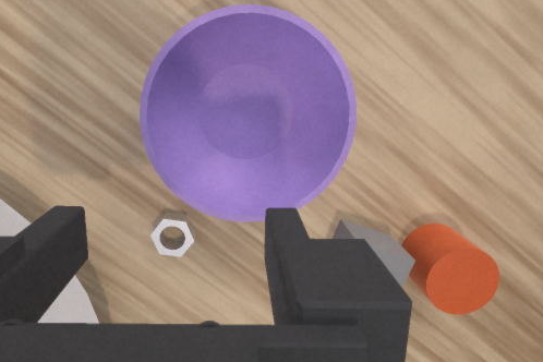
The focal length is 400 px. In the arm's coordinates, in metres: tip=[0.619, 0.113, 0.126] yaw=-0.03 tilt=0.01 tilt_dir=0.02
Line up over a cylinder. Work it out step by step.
Cylinder: pixel (450, 269)
Where the gripper would land: (192, 185)
Gap right in the picture ≈ 0.121 m
Gap up in the picture ≈ -0.031 m
Picture right, in the arm's axes = (cos(yaw), sin(yaw)) = (cos(-0.03), sin(-0.03)) = (1.000, -0.030)
Picture up, in the arm's axes = (-sin(yaw), cos(yaw)) = (0.030, 1.000)
Move = gap right × picture right + gap up × picture up = 0.121 × (1.000, -0.030) + (-0.031) × (0.030, 1.000) = (0.120, -0.035) m
Goal = tip + move = (0.619, 0.113) + (0.120, -0.035) = (0.739, 0.078) m
Distance to move = √(0.120² + (-0.035)²) = 0.125 m
Lined up to begin with (within 0.02 m)? 0.125 ≥ 0.02, so no
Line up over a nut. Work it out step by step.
Nut: pixel (169, 244)
Where the gripper would land: (192, 185)
Gap right in the picture ≈ -0.012 m
Gap up in the picture ≈ -0.030 m
Picture right, in the arm's axes = (cos(yaw), sin(yaw)) = (cos(-0.03), sin(-0.03)) = (1.000, -0.030)
Picture up, in the arm's axes = (-sin(yaw), cos(yaw)) = (0.030, 1.000)
Move = gap right × picture right + gap up × picture up = -0.012 × (1.000, -0.030) + (-0.030) × (0.030, 1.000) = (-0.013, -0.030) m
Goal = tip + move = (0.619, 0.113) + (-0.013, -0.030) = (0.606, 0.083) m
Distance to move = √((-0.013)² + (-0.030)²) = 0.033 m
Lined up to begin with (within 0.02 m)? 0.033 ≥ 0.02, so no
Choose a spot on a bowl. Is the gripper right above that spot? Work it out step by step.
Bowl: pixel (248, 112)
Where the gripper would land: (192, 185)
Gap right in the picture ≈ 0.028 m
Gap up in the picture ≈ 0.038 m
Picture right, in the arm's axes = (cos(yaw), sin(yaw)) = (cos(-0.03), sin(-0.03)) = (1.000, -0.030)
Picture up, in the arm's axes = (-sin(yaw), cos(yaw)) = (0.030, 1.000)
Move = gap right × picture right + gap up × picture up = 0.028 × (1.000, -0.030) + 0.038 × (0.030, 1.000) = (0.029, 0.037) m
Goal = tip + move = (0.619, 0.113) + (0.029, 0.037) = (0.648, 0.150) m
Distance to move = √(0.029² + 0.037²) = 0.047 m
Lined up (within 0.02 m)? 0.047 ≥ 0.02, so no
